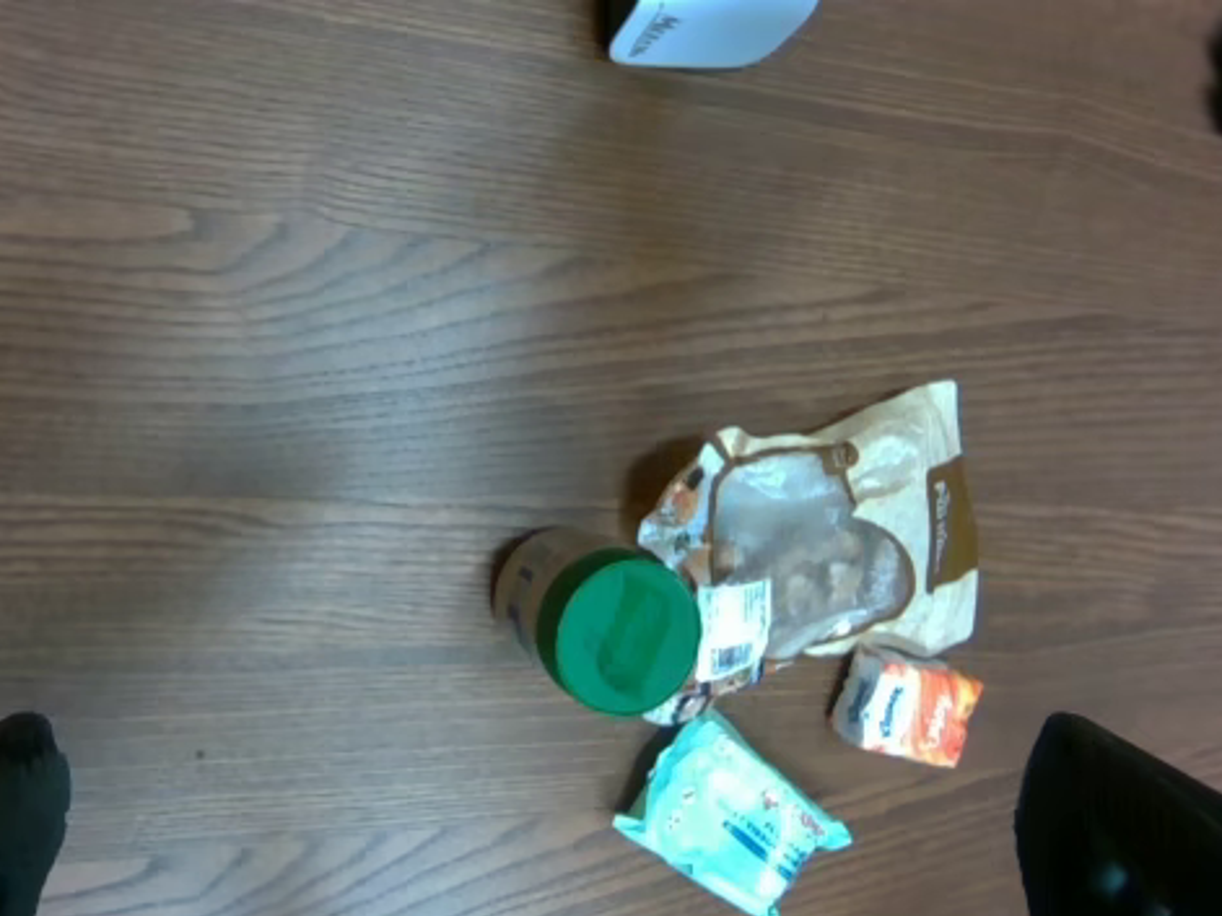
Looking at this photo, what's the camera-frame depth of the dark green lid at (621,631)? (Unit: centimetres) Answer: 33.8 centimetres
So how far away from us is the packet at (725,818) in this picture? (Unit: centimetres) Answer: 43.5 centimetres
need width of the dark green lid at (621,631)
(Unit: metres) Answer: 0.066 metres
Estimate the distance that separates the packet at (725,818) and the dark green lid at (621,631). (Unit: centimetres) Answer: 16.6 centimetres
